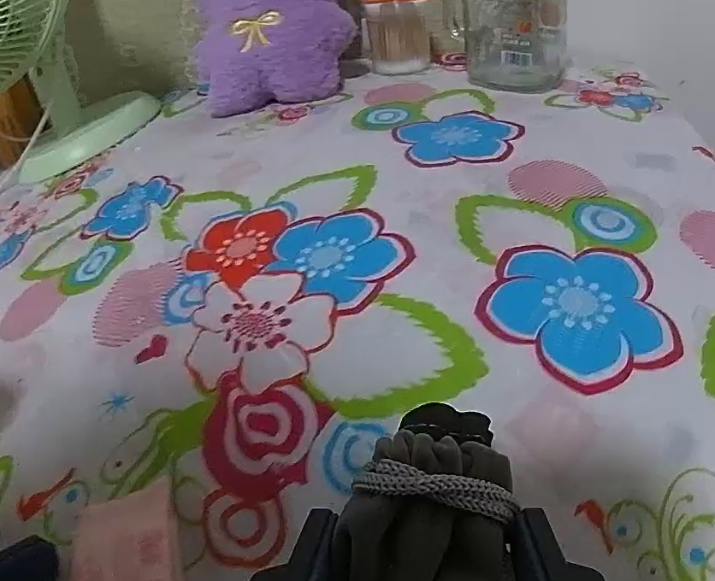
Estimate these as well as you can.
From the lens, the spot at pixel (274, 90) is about 43 centimeters away.
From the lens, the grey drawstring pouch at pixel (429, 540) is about 10 centimeters away.
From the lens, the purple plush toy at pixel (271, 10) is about 40 centimeters away.
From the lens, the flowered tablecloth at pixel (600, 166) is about 28 centimeters away.
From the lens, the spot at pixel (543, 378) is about 17 centimeters away.
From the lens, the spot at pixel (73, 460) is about 18 centimeters away.
